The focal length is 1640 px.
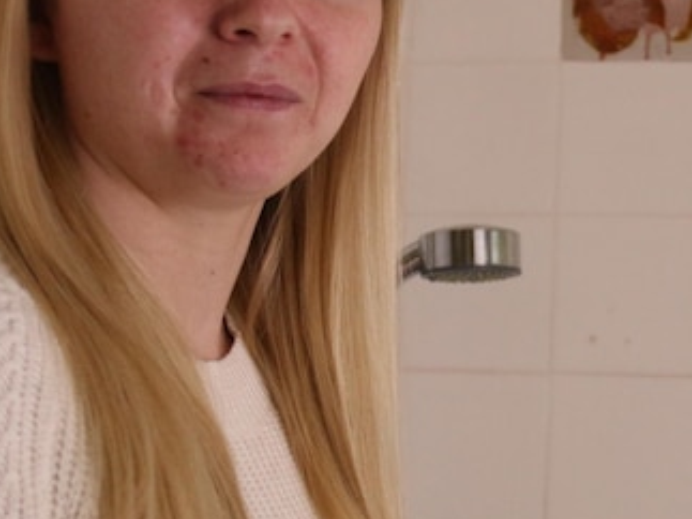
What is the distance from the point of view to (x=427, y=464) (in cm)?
191

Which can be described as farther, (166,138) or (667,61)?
(667,61)

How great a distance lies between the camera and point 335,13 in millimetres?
876

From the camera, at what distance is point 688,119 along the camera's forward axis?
6.20ft

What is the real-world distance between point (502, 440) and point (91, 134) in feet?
3.70

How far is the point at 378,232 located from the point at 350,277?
34 mm

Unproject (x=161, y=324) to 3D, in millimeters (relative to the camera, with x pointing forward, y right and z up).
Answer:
(795, -88, -31)

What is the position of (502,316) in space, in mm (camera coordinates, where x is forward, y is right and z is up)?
(1915, 184, -67)

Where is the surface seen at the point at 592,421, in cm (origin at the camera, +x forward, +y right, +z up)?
(187, 28, -19)

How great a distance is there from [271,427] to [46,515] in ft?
0.88

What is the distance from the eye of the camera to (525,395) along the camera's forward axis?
74.6 inches

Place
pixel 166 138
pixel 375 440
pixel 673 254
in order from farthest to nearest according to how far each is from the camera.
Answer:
pixel 673 254 > pixel 375 440 > pixel 166 138

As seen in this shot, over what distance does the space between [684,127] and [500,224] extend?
0.24 metres

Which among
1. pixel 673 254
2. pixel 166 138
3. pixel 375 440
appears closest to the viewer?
pixel 166 138

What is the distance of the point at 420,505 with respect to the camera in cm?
191

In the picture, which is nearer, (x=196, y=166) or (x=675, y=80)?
(x=196, y=166)

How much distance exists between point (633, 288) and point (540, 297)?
0.11m

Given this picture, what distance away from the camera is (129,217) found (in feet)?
2.82

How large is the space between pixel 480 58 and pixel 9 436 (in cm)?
138

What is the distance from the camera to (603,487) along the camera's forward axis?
186 cm

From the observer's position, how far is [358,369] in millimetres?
1016

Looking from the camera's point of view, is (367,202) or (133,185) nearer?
(133,185)

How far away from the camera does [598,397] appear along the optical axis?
1874mm
